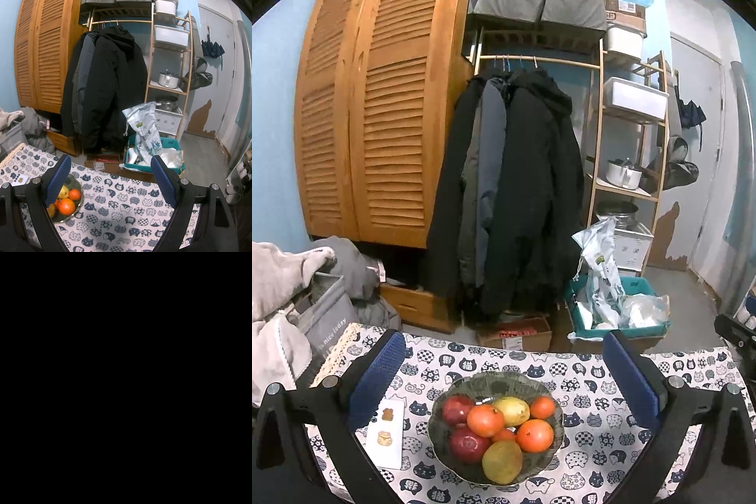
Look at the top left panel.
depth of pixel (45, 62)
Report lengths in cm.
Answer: 63.5 centimeters.
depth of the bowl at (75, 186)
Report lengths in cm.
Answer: 40.9 centimeters.
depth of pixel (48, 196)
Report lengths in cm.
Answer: 5.7 centimeters.
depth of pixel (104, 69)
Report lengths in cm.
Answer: 57.2 centimeters.
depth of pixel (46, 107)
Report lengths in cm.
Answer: 81.8 centimeters.
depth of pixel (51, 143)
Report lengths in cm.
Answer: 95.7 centimeters.
